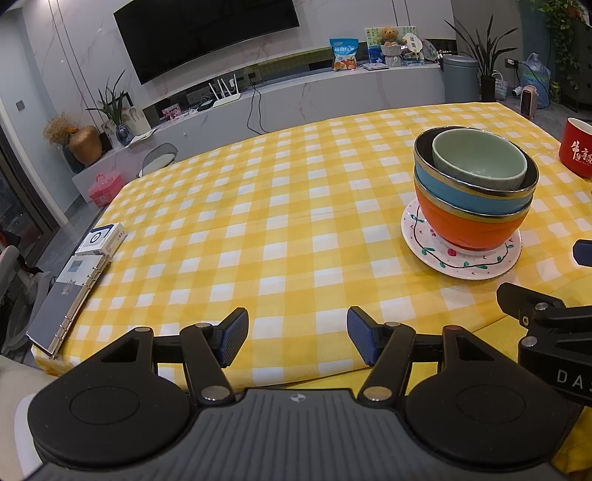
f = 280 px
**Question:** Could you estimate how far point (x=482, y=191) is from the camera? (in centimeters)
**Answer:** approx. 17.2 centimeters

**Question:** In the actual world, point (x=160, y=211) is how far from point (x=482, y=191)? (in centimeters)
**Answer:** approx. 52.1 centimeters

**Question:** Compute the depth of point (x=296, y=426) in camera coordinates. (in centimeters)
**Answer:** approx. 5.0 centimeters

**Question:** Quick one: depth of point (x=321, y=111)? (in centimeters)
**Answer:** approx. 160.4 centimeters

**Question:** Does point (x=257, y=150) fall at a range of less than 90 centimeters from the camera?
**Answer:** yes

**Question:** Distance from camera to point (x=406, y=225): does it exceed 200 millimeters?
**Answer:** yes

